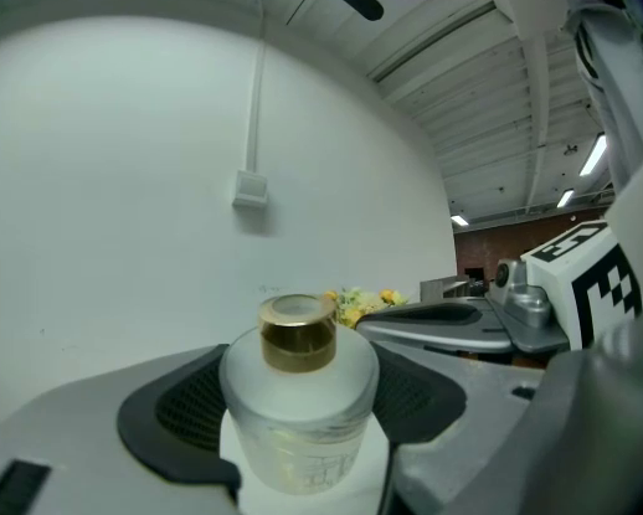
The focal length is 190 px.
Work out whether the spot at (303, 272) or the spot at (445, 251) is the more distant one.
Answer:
the spot at (445, 251)
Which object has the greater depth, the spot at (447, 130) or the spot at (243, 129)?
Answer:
the spot at (447, 130)
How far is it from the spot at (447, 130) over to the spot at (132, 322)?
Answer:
110.2 inches
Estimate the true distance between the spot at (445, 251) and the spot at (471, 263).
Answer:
218.3 inches
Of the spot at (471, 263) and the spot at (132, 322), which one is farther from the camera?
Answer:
the spot at (471, 263)
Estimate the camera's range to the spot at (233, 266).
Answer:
17.0 inches
